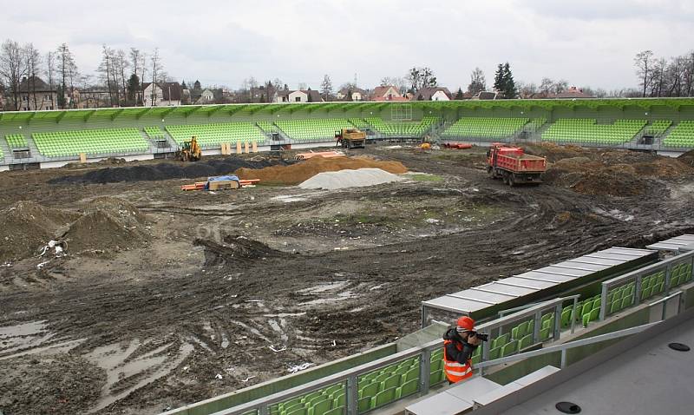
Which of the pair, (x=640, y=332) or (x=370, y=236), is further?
(x=370, y=236)

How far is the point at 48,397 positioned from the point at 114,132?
3864cm

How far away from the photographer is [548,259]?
16578 mm

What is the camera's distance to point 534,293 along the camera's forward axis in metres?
9.16

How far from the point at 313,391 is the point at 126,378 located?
551 cm

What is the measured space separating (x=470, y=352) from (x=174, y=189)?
83.2 ft

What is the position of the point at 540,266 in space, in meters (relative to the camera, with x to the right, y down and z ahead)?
(5.49, 1.68, 15.69)

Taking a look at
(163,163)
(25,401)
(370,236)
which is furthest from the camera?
(163,163)

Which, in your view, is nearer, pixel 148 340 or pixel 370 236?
pixel 148 340

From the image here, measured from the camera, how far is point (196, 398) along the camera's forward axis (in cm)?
896

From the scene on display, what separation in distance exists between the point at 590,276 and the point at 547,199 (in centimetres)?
1614

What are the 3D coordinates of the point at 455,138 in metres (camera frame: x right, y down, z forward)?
(10.53, -6.67, 53.56)

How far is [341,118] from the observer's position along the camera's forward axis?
57.1 metres

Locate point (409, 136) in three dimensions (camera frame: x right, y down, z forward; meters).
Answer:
(6.28, -7.15, 56.03)

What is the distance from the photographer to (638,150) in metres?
41.2

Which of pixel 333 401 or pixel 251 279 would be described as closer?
pixel 333 401

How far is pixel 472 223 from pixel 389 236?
3768mm

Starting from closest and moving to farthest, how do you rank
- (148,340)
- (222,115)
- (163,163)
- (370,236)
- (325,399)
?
(325,399), (148,340), (370,236), (163,163), (222,115)

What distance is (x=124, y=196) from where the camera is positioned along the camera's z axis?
27.3m

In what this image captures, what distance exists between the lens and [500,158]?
30375 mm

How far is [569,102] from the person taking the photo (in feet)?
152

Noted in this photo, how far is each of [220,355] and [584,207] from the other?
18.3m

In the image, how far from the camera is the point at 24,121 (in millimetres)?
40812
